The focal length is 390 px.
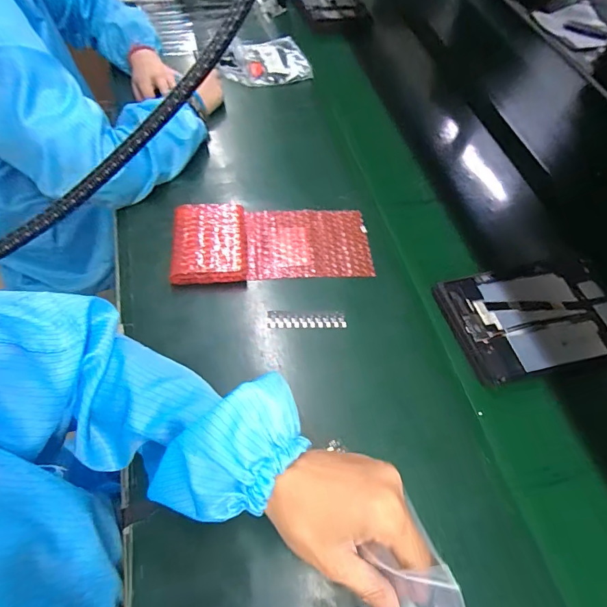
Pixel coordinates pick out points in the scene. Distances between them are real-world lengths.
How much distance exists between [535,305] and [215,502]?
469mm

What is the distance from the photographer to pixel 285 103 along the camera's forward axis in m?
0.74

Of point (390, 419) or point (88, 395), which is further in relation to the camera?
point (390, 419)

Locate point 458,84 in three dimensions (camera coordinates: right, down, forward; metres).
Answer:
(0.496, -0.694, 1.286)

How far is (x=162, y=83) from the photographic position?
2.082 feet

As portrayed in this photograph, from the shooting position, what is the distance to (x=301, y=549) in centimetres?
23.2

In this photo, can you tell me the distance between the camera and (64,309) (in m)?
0.30

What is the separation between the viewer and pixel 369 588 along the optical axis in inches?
9.17

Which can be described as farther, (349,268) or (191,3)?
(191,3)

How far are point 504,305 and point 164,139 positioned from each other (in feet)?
1.66

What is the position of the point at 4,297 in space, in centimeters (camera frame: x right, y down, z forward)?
(-21.9, -0.3, 29.0)

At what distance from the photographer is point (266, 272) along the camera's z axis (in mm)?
530

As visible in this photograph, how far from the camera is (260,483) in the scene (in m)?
0.24

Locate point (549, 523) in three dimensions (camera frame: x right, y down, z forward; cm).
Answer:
(25.4, 22.7, 39.2)

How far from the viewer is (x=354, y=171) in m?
0.70

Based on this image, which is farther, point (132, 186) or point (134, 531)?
point (132, 186)

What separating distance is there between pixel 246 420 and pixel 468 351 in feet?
1.08

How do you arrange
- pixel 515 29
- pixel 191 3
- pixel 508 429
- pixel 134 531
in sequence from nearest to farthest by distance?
pixel 134 531 → pixel 508 429 → pixel 191 3 → pixel 515 29

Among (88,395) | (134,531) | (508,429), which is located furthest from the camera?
(508,429)

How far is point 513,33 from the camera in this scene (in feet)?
3.55

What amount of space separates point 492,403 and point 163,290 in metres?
0.42

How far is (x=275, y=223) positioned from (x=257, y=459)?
1.284ft

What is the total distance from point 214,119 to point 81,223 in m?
0.30
